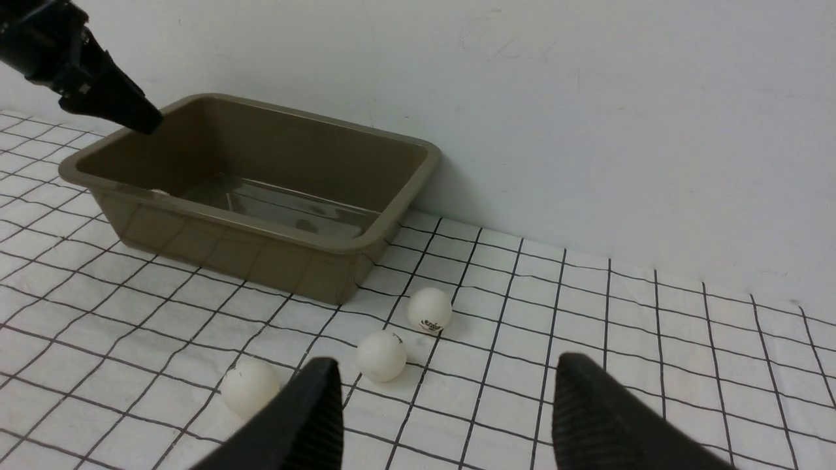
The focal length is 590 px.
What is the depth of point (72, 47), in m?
0.44
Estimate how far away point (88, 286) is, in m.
0.55
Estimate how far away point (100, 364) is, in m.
0.47
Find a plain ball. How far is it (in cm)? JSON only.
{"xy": [251, 384], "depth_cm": 43.0}
